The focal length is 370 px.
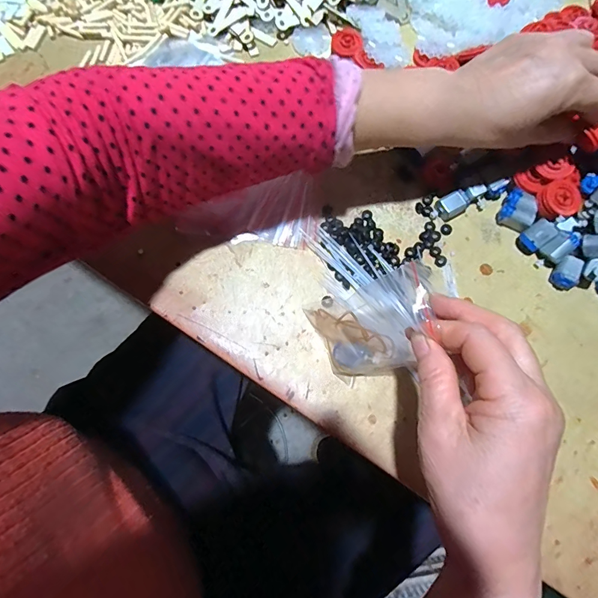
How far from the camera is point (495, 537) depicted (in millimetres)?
171

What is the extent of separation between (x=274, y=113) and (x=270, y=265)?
5.38 inches

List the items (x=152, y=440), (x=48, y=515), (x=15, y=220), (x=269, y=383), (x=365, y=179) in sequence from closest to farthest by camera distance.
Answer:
(x=15, y=220), (x=48, y=515), (x=269, y=383), (x=365, y=179), (x=152, y=440)

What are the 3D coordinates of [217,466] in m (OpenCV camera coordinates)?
(-0.095, 0.195, 0.440)

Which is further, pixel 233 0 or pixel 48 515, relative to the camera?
pixel 233 0

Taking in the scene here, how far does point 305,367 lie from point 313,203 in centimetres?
15.1

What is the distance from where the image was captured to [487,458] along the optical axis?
176mm

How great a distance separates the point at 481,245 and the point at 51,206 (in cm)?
33.1

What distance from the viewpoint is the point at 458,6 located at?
14.58 inches

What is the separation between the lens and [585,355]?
1.050 feet

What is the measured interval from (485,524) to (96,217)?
259 millimetres

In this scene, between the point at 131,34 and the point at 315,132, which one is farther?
the point at 131,34

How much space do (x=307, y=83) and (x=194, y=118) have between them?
0.245ft

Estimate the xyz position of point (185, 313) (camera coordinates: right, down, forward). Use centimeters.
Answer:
(-9.8, 1.2, 31.9)

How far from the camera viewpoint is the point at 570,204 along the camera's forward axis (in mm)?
318

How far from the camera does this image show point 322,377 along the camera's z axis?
0.309 metres

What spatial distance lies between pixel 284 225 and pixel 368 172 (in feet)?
0.323

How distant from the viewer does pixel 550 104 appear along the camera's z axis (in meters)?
0.252

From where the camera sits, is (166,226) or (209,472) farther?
(209,472)

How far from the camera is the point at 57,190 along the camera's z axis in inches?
7.29

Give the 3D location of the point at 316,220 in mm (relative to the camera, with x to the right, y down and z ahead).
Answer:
(16, -74, 340)

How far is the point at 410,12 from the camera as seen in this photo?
1.255 feet

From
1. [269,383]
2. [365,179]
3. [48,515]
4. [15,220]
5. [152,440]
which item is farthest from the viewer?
[152,440]
